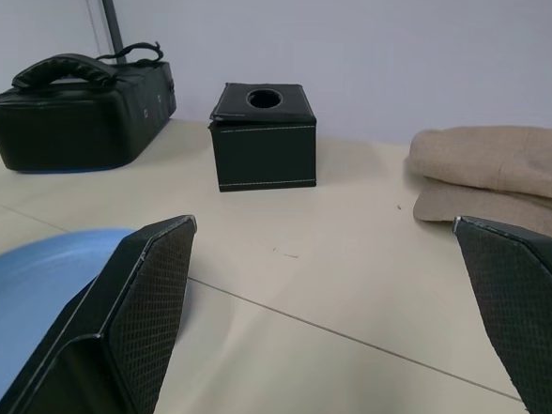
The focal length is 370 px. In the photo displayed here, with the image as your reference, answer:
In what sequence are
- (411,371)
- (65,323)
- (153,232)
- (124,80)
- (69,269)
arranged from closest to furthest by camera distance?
(65,323) < (153,232) < (411,371) < (69,269) < (124,80)

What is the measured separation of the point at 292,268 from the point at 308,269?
0.013 metres

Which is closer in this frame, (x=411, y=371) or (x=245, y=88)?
(x=411, y=371)

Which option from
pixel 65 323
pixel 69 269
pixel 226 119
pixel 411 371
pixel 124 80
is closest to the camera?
pixel 65 323

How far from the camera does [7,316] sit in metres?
0.272

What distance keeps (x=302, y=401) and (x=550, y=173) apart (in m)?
0.283

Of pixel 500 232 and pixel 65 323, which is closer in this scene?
pixel 65 323

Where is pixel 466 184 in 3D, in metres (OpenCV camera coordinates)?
(0.177, -0.021, 0.347)

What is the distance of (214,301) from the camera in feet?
0.925

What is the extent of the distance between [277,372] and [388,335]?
77 mm

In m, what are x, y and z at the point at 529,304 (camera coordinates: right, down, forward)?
(0.049, 0.019, 0.072)

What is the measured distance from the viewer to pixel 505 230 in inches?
3.22

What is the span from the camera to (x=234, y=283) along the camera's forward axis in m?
0.301

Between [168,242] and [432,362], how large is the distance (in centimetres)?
20.4

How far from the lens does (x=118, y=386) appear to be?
61 millimetres

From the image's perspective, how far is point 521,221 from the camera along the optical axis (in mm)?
323

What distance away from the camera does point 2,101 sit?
0.482 meters

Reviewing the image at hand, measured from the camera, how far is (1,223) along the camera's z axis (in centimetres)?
41.6

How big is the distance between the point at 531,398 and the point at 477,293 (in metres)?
0.026

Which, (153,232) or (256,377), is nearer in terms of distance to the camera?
(153,232)

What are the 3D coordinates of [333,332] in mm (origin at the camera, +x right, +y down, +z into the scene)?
(39, 86, 252)

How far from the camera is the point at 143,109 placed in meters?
0.597
